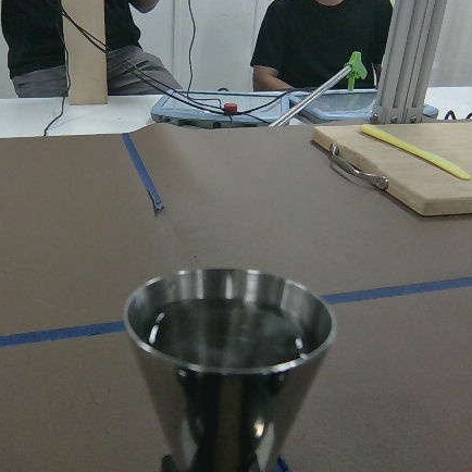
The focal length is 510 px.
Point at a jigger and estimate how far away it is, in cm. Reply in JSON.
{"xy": [232, 342], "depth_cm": 13.9}
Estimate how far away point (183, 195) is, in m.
0.49
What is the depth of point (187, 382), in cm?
10.2
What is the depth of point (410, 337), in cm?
30.5
